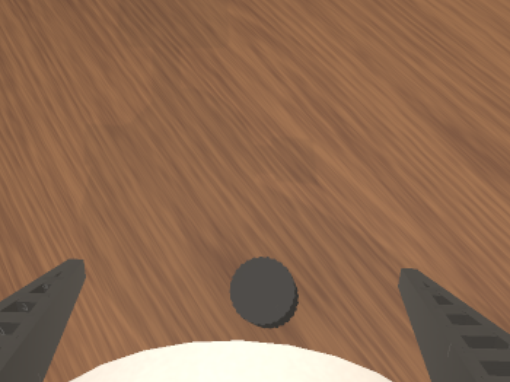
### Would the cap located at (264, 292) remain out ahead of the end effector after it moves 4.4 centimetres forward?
Yes

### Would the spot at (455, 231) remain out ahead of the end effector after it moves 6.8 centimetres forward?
Yes

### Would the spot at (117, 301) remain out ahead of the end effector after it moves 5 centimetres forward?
Yes

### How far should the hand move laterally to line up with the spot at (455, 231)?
10.2 centimetres to the right.

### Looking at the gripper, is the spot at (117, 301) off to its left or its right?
It's left for the spot at (117, 301).

